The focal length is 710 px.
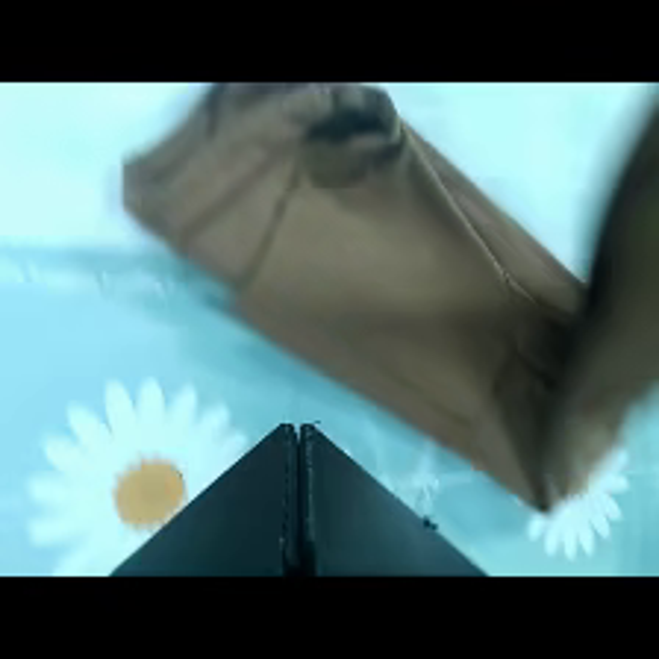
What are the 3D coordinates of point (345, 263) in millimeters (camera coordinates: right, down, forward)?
(23, -46, 423)

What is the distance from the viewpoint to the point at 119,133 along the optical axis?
36.8cm

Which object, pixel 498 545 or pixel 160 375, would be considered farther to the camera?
pixel 498 545

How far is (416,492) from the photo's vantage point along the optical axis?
444 millimetres

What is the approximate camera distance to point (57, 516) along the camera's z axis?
1.112 feet

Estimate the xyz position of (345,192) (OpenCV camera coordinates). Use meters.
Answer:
(0.023, -0.089, 0.424)

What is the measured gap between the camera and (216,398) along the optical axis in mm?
383

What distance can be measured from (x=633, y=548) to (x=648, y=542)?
0.057 ft

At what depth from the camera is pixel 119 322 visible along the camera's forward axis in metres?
0.362

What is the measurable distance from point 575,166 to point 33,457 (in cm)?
42.7

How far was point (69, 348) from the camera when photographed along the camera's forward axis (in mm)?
349

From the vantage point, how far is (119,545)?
0.352 meters

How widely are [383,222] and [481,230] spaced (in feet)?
0.250

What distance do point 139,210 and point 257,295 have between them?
79mm

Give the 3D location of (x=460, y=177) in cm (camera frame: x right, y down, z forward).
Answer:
(10.1, -10.8, 46.7)

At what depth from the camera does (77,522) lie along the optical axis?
343 mm

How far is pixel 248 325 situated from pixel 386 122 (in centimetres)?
15.4

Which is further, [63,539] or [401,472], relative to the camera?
[401,472]

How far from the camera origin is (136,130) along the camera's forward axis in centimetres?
37.3

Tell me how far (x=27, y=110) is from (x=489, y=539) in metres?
0.378

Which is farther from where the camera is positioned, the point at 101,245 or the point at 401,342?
the point at 401,342
